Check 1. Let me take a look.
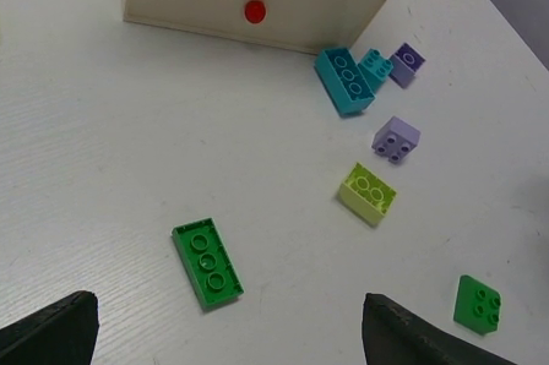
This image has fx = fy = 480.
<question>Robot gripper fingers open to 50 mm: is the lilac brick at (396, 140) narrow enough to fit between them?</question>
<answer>Yes.</answer>
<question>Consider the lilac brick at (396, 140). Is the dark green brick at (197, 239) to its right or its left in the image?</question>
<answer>Left.</answer>
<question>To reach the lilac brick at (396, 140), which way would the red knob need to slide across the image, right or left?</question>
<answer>Right.</answer>
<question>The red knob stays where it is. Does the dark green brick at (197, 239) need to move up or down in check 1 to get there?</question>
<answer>Up.</answer>
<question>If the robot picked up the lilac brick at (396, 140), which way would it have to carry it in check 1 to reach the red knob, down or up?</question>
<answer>Up.</answer>
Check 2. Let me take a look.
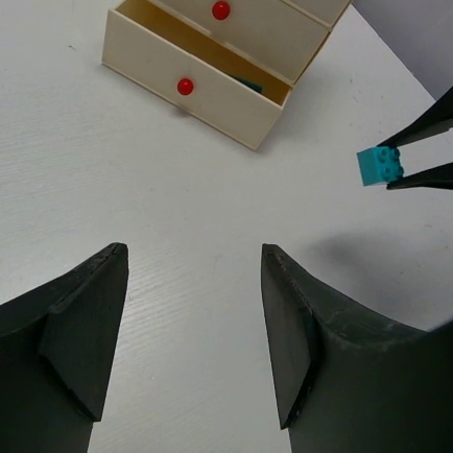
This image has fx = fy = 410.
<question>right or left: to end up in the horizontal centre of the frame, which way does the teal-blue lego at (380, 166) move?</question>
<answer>Left.</answer>
